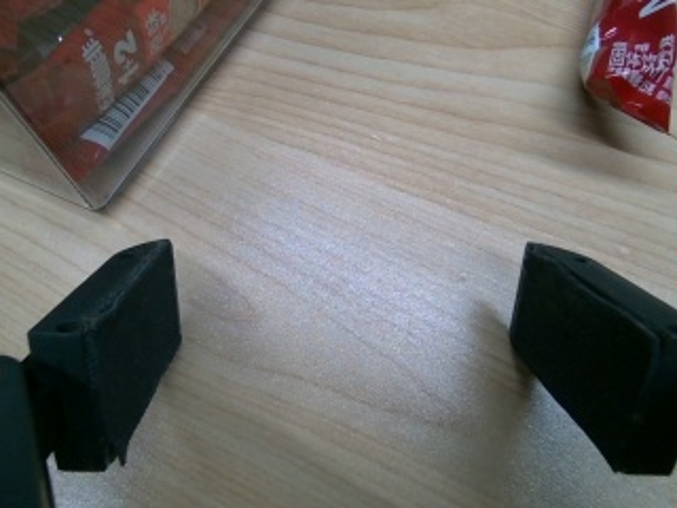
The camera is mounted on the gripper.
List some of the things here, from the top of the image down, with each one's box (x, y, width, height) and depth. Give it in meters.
1. red snack packet: [59, 0, 189, 180], 0.124 m
2. red snack packet: [6, 0, 163, 150], 0.097 m

